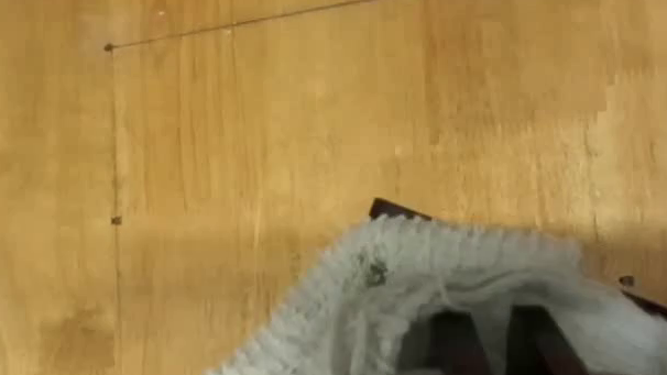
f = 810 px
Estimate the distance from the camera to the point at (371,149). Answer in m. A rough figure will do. 0.36 m
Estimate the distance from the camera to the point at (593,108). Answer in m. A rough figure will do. 0.34 m
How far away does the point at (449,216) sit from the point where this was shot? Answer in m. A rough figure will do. 0.35 m
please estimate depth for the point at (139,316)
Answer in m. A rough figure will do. 0.37 m
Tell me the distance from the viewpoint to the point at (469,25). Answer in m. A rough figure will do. 0.36 m
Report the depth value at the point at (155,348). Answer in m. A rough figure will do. 0.37 m
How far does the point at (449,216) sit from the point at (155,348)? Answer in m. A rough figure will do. 0.15 m
